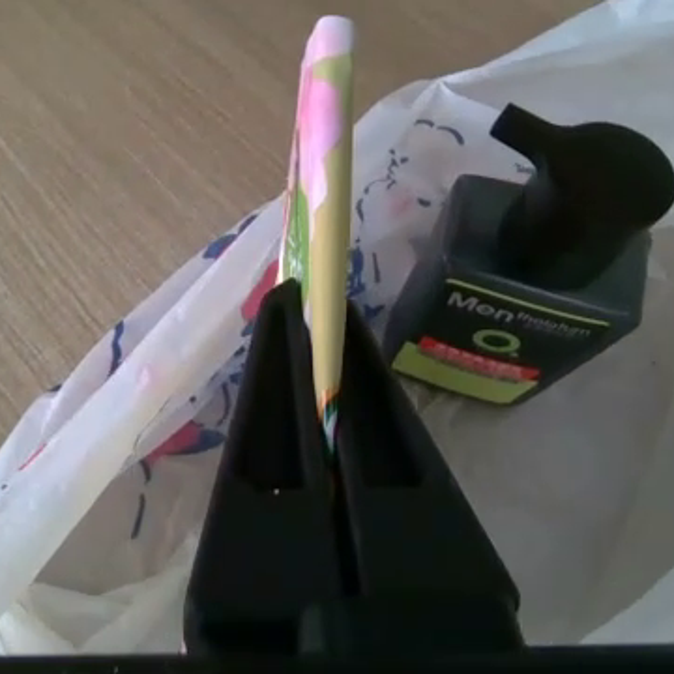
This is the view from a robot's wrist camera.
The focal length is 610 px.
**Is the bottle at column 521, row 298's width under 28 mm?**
no

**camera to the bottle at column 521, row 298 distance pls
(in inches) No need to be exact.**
7 in

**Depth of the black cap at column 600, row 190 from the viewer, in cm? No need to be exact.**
14 cm

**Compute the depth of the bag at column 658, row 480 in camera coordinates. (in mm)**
235 mm

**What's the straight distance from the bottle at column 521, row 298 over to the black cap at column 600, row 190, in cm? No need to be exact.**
4 cm

